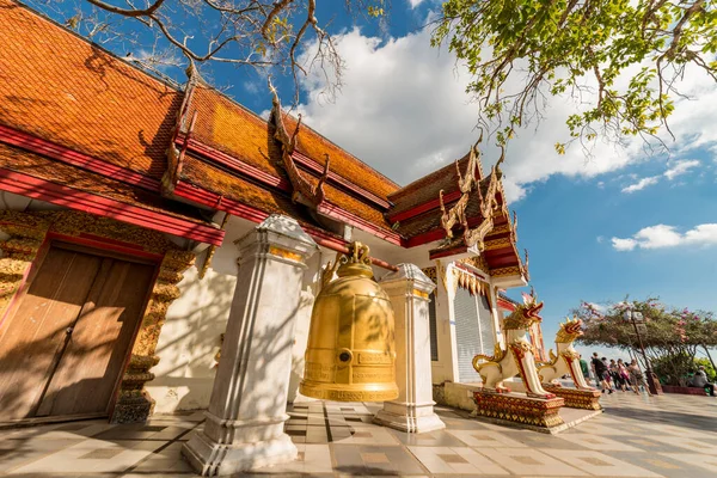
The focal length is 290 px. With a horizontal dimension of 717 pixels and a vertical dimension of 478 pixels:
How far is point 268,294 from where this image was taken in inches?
110

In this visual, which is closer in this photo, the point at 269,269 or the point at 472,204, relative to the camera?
the point at 269,269

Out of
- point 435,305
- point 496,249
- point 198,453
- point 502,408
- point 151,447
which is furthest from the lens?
point 496,249

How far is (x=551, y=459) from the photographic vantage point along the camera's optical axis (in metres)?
3.29

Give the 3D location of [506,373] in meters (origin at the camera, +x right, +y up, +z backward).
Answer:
(2.82, -2.57, -5.55)

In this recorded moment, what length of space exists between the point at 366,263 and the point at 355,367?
97 centimetres

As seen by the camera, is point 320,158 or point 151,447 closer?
point 151,447

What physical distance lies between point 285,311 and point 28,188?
3.13m

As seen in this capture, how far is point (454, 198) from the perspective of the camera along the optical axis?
781cm

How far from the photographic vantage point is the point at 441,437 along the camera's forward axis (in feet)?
12.6

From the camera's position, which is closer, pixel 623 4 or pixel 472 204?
pixel 623 4

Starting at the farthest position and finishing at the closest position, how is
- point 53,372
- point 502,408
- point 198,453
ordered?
point 502,408 > point 53,372 > point 198,453

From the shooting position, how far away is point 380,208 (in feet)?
29.2

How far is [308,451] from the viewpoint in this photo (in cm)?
302

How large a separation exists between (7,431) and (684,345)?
2751 cm

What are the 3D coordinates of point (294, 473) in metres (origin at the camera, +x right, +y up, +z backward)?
(-0.54, -1.97, -2.43)

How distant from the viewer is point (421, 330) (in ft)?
14.6

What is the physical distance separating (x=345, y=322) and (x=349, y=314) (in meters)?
0.06

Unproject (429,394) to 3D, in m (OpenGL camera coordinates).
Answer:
(1.07, -2.36, -4.39)

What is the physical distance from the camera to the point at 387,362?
2406 millimetres

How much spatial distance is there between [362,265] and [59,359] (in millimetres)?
4453

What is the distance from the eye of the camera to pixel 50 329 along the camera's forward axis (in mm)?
3869

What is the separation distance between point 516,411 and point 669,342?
798 inches
